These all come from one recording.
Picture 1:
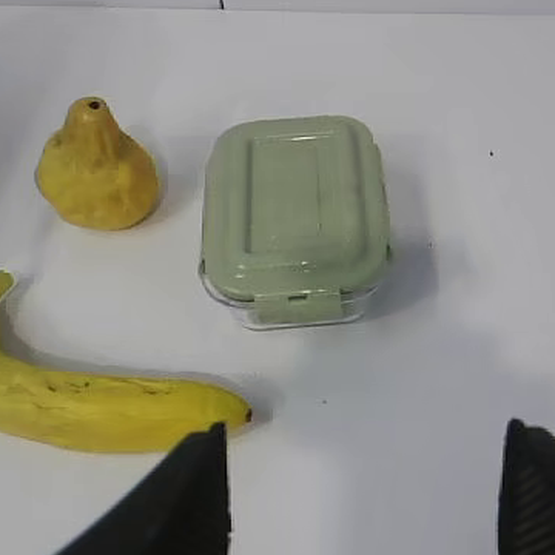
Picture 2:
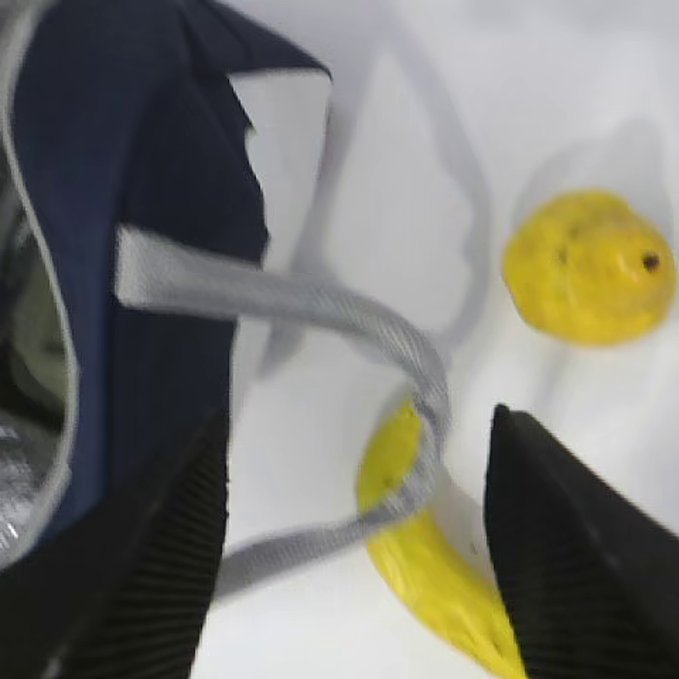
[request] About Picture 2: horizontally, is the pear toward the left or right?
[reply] right
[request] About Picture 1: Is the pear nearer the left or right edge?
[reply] left
